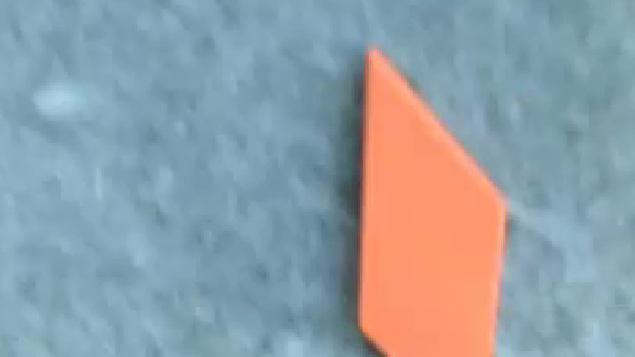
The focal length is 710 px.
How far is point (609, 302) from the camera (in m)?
0.139
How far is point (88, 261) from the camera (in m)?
0.138
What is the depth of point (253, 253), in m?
0.135
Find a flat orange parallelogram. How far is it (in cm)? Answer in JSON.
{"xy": [429, 242], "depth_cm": 12.5}
